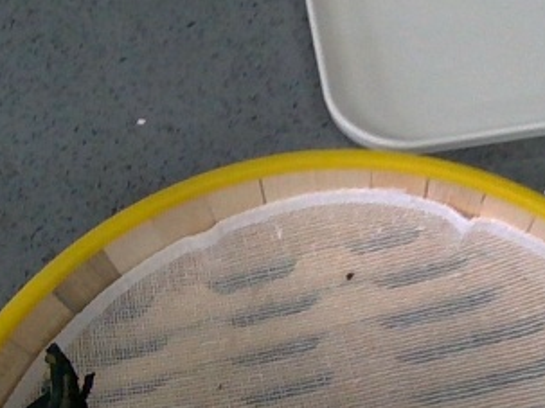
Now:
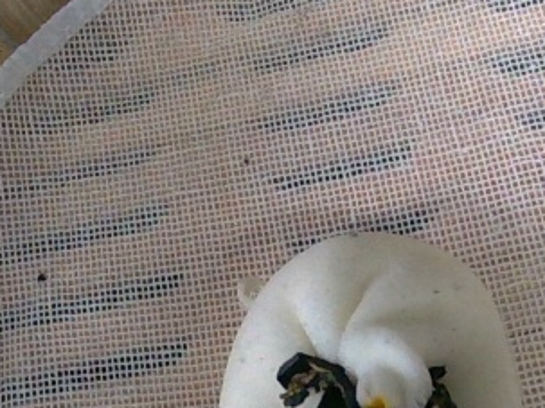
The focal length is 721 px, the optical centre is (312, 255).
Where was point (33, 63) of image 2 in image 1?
[83, 323]
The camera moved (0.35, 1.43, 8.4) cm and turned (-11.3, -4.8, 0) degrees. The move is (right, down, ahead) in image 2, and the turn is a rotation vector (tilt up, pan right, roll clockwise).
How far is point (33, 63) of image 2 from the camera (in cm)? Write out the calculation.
Same point in image 1: (83, 323)
Lens distortion: small
Without the rotation = (83, 323) rotated by (11.3, 4.8, 0) degrees = (148, 180)
Parallax in y = 180 - 63 = 117 px
Pixels from centre = 180 - 255 = -75 px
Depth = (focal length × move down - pixels from centre × move ahead) / parallax = (721 × 1.43 - (-75) × 8.4) / 117 = (1031.03 - (-630)) / 117 = 1661.03 / 117 = 14.2 cm
